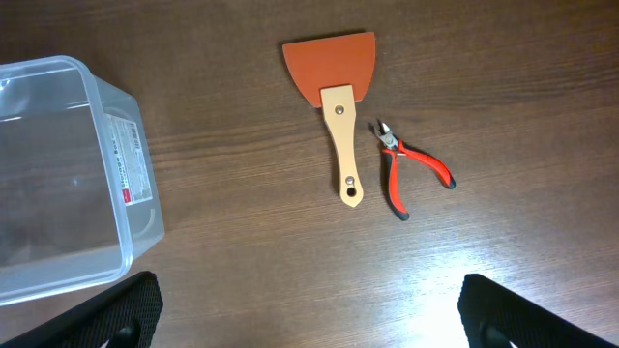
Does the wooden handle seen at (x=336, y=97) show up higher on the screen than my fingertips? yes
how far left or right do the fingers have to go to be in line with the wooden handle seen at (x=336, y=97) 2.9 cm to the right
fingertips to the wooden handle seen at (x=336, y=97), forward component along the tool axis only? around 26.6 cm
